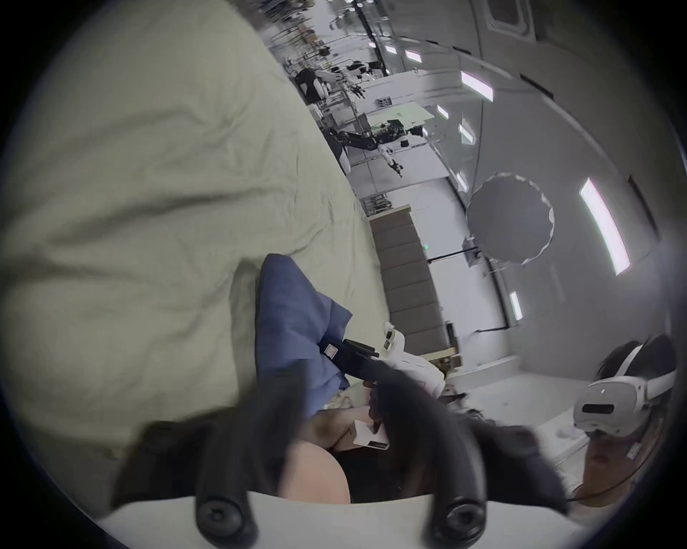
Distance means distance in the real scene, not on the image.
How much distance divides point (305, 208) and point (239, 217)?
22.9 cm

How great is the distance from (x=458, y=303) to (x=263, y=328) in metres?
8.105

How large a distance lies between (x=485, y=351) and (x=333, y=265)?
8.449 metres

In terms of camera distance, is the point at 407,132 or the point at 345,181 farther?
the point at 407,132

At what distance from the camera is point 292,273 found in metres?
0.243

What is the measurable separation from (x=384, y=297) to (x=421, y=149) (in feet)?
10.672

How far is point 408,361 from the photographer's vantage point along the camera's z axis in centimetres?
33.3

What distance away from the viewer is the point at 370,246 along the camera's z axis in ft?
4.495

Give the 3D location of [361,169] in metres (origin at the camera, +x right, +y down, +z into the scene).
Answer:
(0.330, -1.979, 3.446)

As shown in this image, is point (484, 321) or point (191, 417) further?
point (484, 321)

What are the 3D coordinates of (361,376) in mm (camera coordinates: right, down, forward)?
(30, 168, 308)

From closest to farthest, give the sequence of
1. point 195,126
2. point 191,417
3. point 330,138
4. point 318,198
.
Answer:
point 191,417 < point 195,126 < point 318,198 < point 330,138

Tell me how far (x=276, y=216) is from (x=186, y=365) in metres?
0.260

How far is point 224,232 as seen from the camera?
0.199 metres

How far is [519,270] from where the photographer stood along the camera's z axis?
519.1cm

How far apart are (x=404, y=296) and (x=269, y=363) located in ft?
4.126

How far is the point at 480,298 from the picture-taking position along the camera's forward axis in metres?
6.574

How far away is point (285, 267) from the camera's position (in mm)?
238

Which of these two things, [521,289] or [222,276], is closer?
[222,276]

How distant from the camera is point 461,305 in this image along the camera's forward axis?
269.07 inches

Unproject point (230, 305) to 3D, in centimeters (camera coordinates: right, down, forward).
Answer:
(-11.5, 3.0, 18.5)

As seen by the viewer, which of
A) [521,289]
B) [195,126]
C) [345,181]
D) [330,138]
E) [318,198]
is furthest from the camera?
[521,289]

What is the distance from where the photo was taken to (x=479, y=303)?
6552mm
